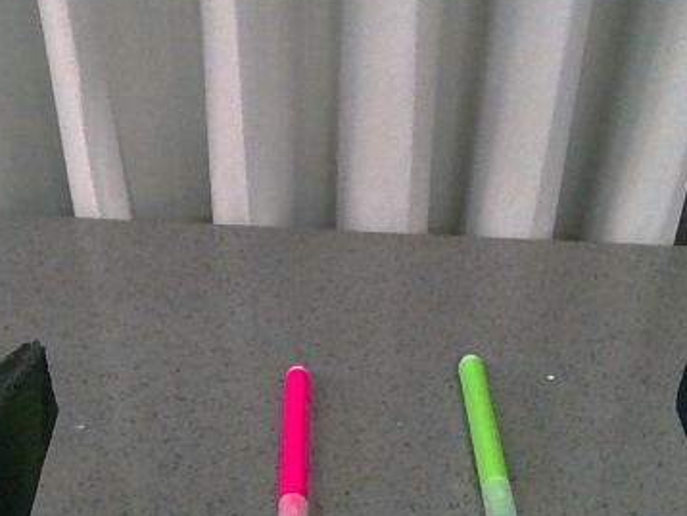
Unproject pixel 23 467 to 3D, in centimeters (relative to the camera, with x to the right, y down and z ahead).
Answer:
(-3.8, 2.5, 9.1)

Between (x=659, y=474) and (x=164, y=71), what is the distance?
1.482 ft

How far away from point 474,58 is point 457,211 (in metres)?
0.140

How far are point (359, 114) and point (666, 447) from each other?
1.025ft

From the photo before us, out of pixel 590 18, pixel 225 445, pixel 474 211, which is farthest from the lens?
pixel 474 211

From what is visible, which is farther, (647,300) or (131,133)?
(131,133)

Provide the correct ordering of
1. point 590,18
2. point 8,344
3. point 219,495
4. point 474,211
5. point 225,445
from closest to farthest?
point 219,495, point 225,445, point 8,344, point 590,18, point 474,211

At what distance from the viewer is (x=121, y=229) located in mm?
644

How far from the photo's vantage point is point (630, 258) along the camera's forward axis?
63.4 centimetres

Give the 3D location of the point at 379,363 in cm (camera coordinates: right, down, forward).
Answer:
(2.3, 6.9, 51.3)

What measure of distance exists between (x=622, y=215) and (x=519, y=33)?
18.9cm

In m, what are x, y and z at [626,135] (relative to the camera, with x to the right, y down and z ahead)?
(0.224, -0.098, 0.616)

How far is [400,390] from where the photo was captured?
492mm

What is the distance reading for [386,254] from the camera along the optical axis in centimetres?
63.0

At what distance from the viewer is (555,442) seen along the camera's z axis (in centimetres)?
46.1

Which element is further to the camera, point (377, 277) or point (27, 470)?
point (377, 277)

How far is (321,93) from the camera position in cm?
62.1

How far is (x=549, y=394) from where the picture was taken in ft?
1.624

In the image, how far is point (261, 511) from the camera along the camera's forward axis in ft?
1.356

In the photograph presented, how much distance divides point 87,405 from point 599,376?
326 millimetres

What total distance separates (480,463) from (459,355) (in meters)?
0.100

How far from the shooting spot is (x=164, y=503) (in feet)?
1.362
